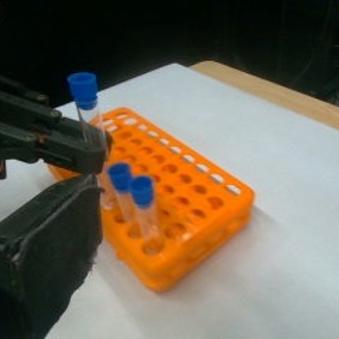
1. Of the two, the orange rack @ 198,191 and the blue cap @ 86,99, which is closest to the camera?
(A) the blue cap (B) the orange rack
(A) the blue cap
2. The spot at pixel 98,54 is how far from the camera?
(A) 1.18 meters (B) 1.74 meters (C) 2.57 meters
(A) 1.18 meters
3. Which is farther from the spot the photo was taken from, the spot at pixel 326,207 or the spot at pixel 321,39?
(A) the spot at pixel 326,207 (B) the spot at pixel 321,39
(B) the spot at pixel 321,39
